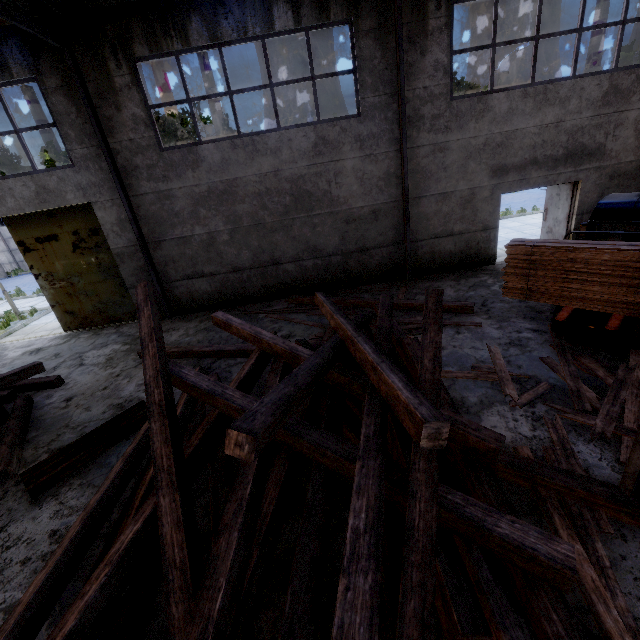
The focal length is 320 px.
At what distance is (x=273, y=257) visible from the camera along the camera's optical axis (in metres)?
10.2

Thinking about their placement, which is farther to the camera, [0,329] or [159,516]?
[0,329]

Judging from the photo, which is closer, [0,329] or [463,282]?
[463,282]

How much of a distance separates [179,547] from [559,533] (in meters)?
3.63

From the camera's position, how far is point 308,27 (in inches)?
311

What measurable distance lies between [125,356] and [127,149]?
565 centimetres

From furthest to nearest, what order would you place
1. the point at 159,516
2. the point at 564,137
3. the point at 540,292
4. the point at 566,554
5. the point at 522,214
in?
the point at 522,214
the point at 564,137
the point at 540,292
the point at 159,516
the point at 566,554

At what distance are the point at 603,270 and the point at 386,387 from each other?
397 cm

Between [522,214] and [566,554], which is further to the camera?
[522,214]

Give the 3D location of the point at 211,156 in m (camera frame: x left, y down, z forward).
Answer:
(3.02, -4.55, 8.91)

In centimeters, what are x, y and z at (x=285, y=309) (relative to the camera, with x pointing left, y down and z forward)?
(104, -32, 962)

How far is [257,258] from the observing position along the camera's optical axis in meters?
10.1

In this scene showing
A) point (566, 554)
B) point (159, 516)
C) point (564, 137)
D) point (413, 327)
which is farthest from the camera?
point (564, 137)

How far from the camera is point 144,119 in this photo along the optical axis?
27.8 ft

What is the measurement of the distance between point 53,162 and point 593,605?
114 feet

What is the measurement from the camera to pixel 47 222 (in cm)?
964

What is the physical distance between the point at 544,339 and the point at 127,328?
11.5m

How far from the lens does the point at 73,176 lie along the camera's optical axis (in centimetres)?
897

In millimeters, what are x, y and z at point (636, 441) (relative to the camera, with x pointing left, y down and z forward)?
(-3010, 1155, 3043)

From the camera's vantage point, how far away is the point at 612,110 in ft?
29.1

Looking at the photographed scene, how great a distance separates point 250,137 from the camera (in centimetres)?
877

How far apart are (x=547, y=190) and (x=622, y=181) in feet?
6.17

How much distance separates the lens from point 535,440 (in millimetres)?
4254
